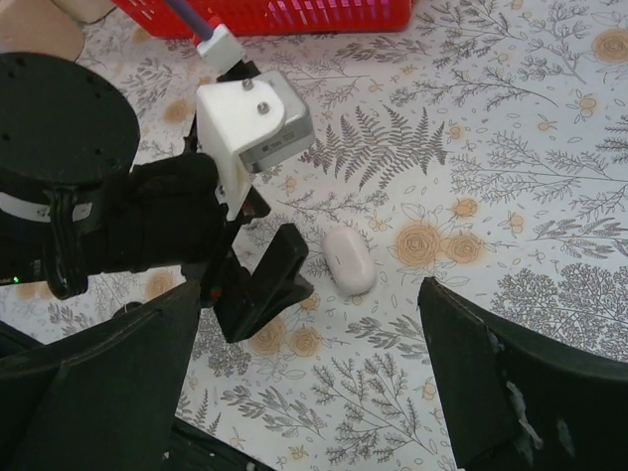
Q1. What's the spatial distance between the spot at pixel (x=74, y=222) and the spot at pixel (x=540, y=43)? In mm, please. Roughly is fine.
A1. I'd say 441 mm.

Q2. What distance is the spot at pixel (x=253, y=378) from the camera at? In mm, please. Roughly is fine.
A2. The depth is 378 mm.

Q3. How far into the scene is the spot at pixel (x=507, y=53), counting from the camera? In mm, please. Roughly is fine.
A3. Depth: 398 mm.

